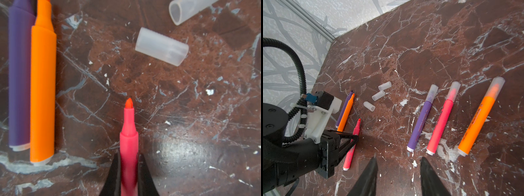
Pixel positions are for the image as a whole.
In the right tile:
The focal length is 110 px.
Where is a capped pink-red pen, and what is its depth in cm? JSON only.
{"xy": [440, 120], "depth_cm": 20.3}
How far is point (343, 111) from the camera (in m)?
0.358
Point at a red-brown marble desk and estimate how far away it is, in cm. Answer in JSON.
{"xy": [464, 42], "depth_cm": 24.4}
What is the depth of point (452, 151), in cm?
19.0
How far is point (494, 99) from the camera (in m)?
0.176
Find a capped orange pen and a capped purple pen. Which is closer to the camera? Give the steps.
Capped orange pen: pixel (479, 118), depth: about 17.5 cm
Capped purple pen: pixel (421, 120), depth: about 22.3 cm
Depths: 17.5 < 22.3
Answer: capped orange pen
